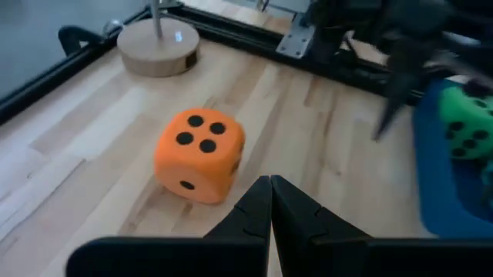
**How much lateral travel brings the tool tip in line with the green die?**
right 28.2 cm

**Would moving the gripper 50 cm in its pointing direction leave it still before the green die?**
no

